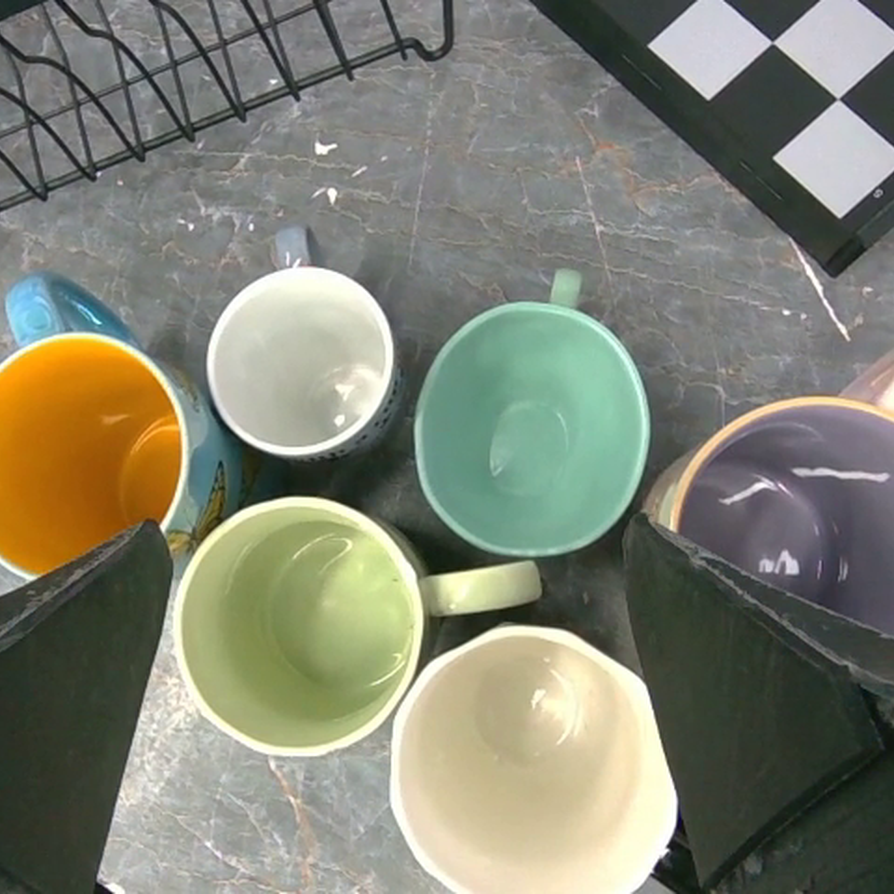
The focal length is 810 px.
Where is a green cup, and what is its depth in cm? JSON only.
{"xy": [535, 427], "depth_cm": 35.3}
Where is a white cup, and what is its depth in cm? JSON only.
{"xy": [535, 805], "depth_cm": 24.3}
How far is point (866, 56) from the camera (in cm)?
32.1
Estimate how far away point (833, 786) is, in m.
0.078
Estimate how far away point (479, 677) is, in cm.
24.8
